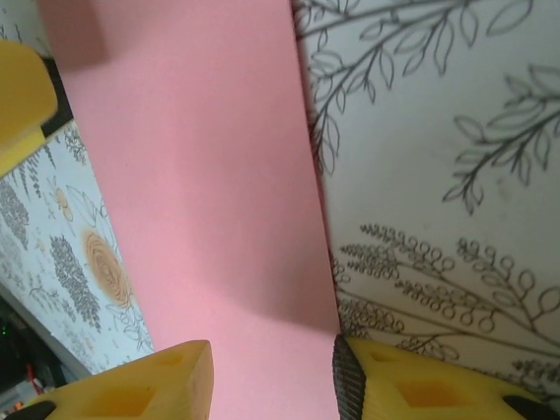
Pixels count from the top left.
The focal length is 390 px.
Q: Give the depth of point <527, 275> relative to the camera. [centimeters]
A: 6 centimeters
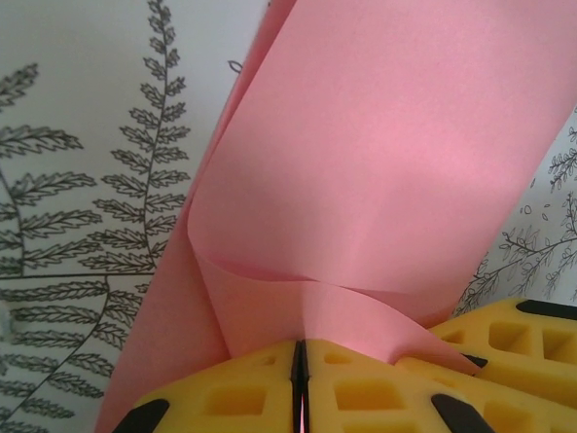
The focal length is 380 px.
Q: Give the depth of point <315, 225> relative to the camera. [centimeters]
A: 9 centimeters
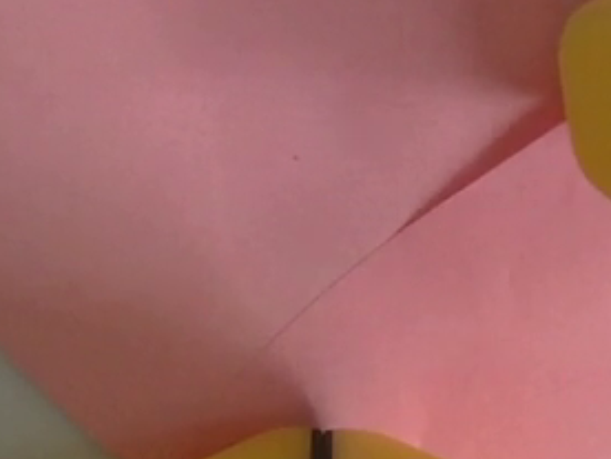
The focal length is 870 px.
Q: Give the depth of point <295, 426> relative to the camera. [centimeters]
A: 10 centimeters
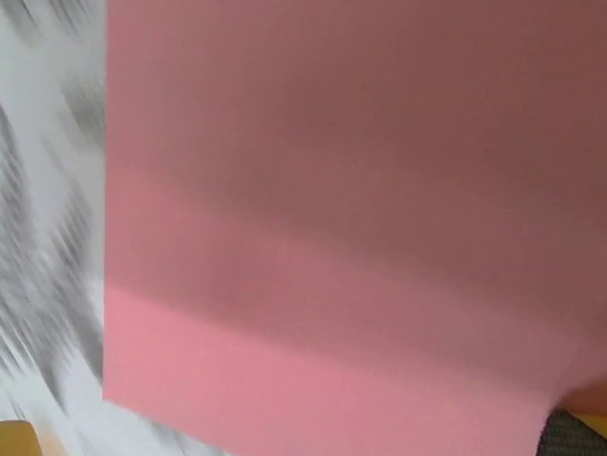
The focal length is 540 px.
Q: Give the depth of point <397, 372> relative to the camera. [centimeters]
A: 10 centimeters
